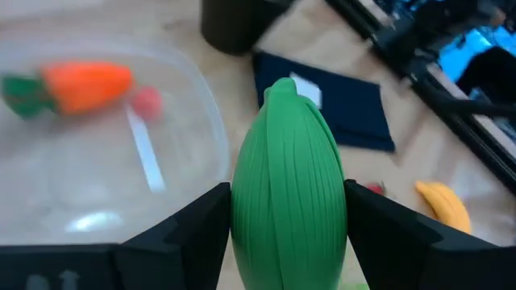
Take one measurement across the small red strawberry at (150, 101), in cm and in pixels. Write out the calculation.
Physical size ≈ 2.8 cm
Endpoints: (134, 112), (161, 96)
Size in the image = √((161 - 134)² + (112 - 96)²) = 31 px
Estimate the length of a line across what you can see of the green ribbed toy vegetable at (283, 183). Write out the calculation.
Physical size ≈ 4.2 cm
Endpoints: (231, 183), (343, 183)
Size in the image = 343 - 231 = 112 px
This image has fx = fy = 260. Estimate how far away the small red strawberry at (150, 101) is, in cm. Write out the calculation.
Distance = focal length · physical size / size in the image = 260 · 2.8 / 31 = 23.5 cm
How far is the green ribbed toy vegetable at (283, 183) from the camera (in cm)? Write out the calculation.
Distance = focal length · physical size / size in the image = 260 · 4.2 / 112 = 9.8 cm
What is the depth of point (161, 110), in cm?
26.4
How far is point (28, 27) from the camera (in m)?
0.248
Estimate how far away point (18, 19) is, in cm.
24.8
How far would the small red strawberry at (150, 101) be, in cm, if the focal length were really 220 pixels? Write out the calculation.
Distance = focal length · physical size / size in the image = 220 · 2.8 / 31 = 19.9 cm
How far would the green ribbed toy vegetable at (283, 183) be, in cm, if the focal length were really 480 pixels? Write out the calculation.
Distance = focal length · physical size / size in the image = 480 · 4.2 / 112 = 18.0 cm
